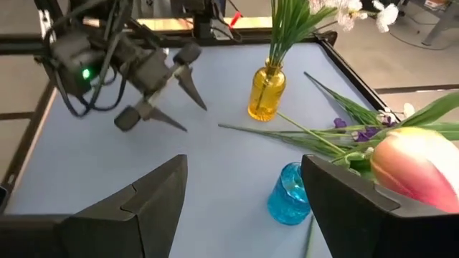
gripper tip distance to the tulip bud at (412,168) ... 0.06 metres.
